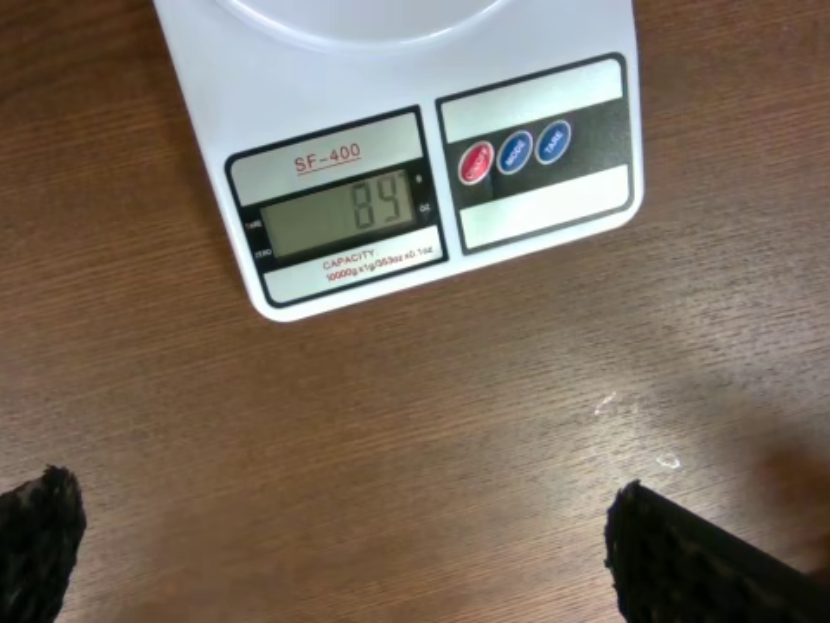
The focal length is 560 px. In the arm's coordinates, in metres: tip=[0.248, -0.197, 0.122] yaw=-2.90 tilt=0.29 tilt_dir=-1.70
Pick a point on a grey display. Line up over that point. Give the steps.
Grey display: at (357, 208)
Where the gripper would land: (317, 337)
Gap right in the picture ≈ 0.013 m
Gap up in the picture ≈ 0.050 m
Picture right, in the arm's axes = (cos(yaw), sin(yaw)) = (cos(-2.90), sin(-2.90)) = (-0.971, -0.239)
Picture up, in the arm's axes = (-sin(yaw), cos(yaw)) = (0.239, -0.971)
Move = gap right × picture right + gap up × picture up = 0.013 × (-0.971, -0.239) + 0.050 × (0.239, -0.971) = (-0.001, -0.052) m
Goal = tip + move = (0.248, -0.197) + (-0.001, -0.052) = (0.247, -0.249) m
Length of the move = √((-0.001)² + (-0.052)²) = 0.052 m
Lined up before the move (within 0.02 m)? 0.052 ≥ 0.02, so no
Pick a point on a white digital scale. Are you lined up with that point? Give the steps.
White digital scale: at (417, 127)
Where the gripper would land: (317, 337)
Gap right in the picture ≈ 0.034 m
Gap up in the picture ≈ 0.078 m
Picture right, in the arm's axes = (cos(yaw), sin(yaw)) = (cos(-2.90), sin(-2.90)) = (-0.971, -0.239)
Picture up, in the arm's axes = (-sin(yaw), cos(yaw)) = (0.239, -0.971)
Move = gap right × picture right + gap up × picture up = 0.034 × (-0.971, -0.239) + 0.078 × (0.239, -0.971) = (-0.014, -0.084) m
Goal = tip + move = (0.248, -0.197) + (-0.014, -0.084) = (0.234, -0.281) m
Length of the move = √((-0.014)² + (-0.084)²) = 0.085 m
Lined up (within 0.02 m)? 0.085 ≥ 0.02, so no
